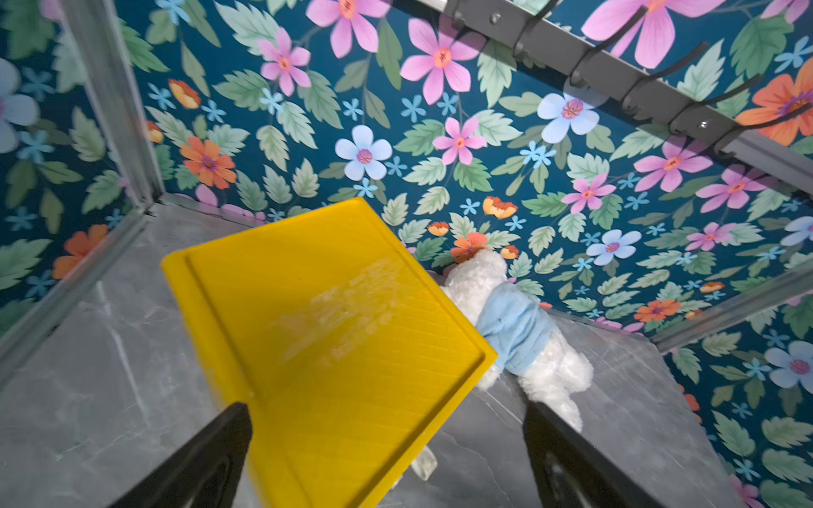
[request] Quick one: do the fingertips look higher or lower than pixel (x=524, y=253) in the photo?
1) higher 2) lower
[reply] 2
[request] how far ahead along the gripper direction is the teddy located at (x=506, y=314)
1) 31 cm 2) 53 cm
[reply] 1
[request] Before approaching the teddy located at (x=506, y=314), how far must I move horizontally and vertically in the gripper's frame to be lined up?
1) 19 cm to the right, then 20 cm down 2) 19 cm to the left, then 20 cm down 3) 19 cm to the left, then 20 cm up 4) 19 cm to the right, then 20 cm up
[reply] 1
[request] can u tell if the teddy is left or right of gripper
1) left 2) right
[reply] 2
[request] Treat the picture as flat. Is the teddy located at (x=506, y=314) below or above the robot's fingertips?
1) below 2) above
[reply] 2
